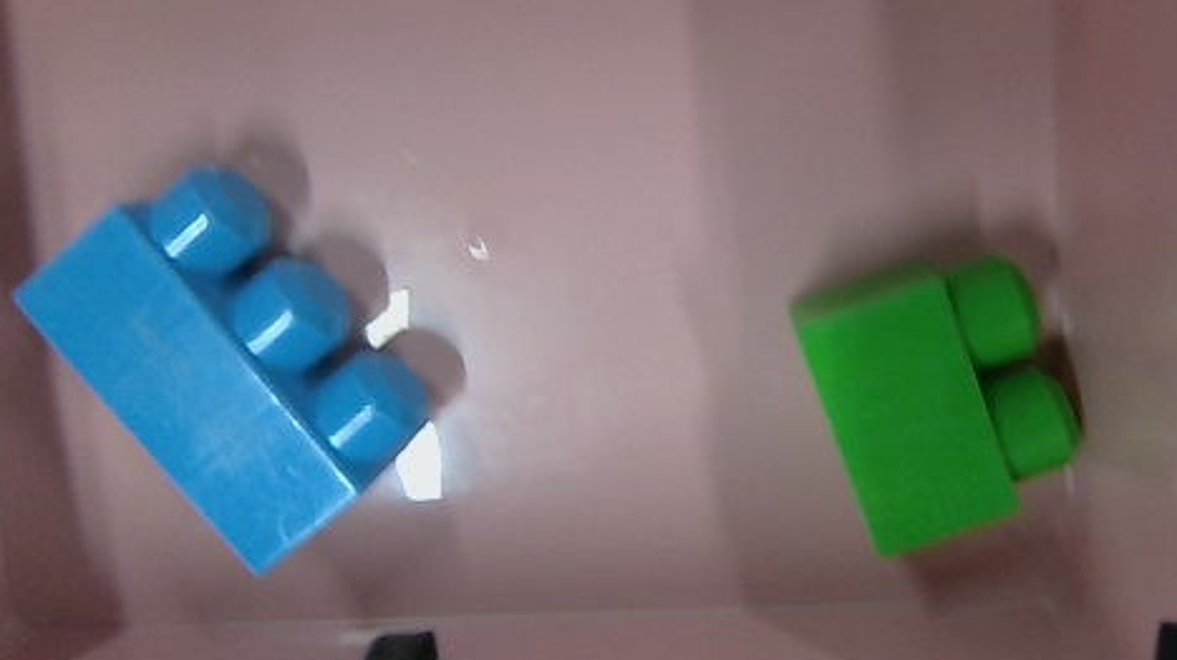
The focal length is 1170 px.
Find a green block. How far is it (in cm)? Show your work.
Location: (936, 437)
Edge pixels: (836, 432), (1027, 367)
Apparent size = sqrt((1027 - 836)^2 + (432 - 367)^2) = 202 px
Physical size: about 5.2 cm
Distance from the camera = focal length * physical size / apparent size = 1170 * 5.2 / 202 = 30.1 cm
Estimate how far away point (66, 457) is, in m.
0.330
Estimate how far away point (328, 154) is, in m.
0.314
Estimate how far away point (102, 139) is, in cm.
31.6
